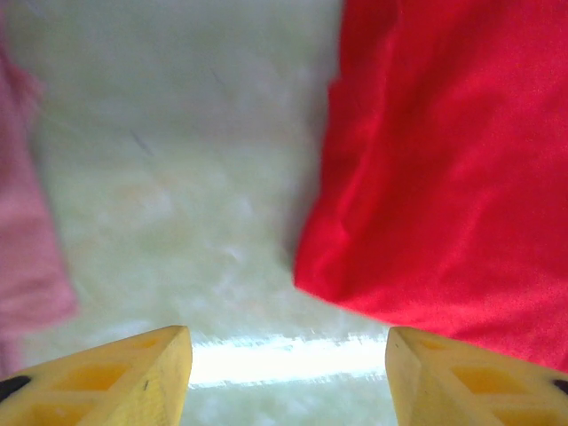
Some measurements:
- how far away is the red cloth at (444, 160) from the camera in this shot
Roughly is fine. Don't use digits.
- seven inches
- how far away is pixel (407, 230) from the camera in this shot
Roughly is fine. Don't use digits.
- seven inches
- how far away is pixel (272, 364) from the camera in this shot
Roughly is fine. Don't use digits.
- seven inches
- how far away is pixel (460, 60) from the camera in this shot
Roughly is fine. Don't use digits.
- six inches
- how far away is pixel (280, 183) from the camera in this shot
Roughly is fine. Don't use digits.
- seven inches
